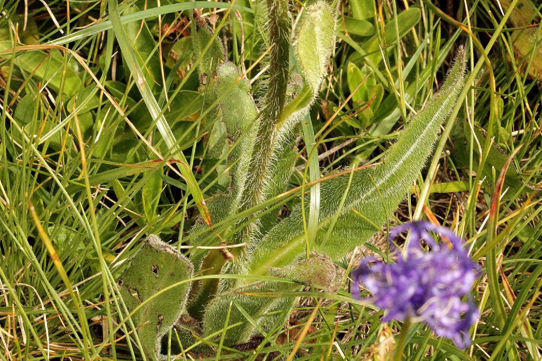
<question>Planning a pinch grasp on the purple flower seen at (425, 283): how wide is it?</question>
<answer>2.5 centimeters</answer>
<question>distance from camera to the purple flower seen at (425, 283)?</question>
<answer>16.8 centimeters</answer>
